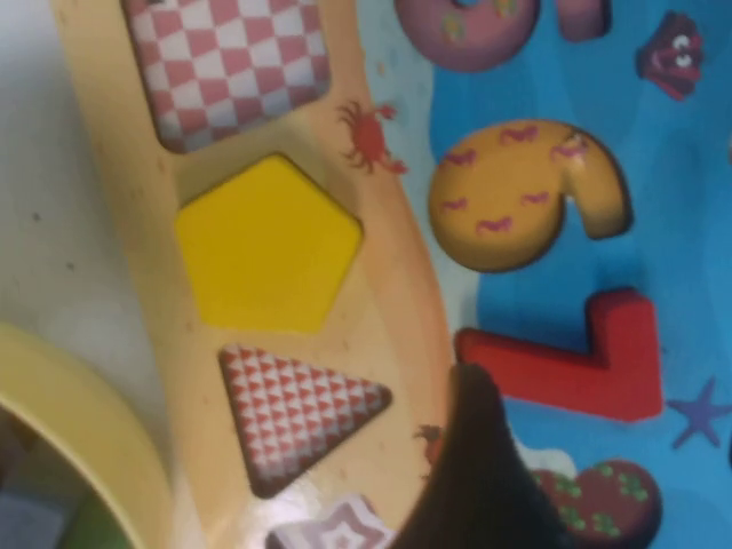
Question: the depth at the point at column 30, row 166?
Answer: I'd say 138 millimeters.

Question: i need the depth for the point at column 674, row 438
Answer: Maybe 151 millimeters.

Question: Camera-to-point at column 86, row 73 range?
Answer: Roughly 132 millimeters.

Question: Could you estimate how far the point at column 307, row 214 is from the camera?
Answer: The point at column 307, row 214 sits about 132 millimeters away.

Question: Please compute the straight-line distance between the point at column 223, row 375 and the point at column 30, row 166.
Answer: Just about 57 millimeters.

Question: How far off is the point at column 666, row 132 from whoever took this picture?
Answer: Approximately 136 millimeters.

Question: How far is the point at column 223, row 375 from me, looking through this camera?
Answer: That's 149 millimeters.

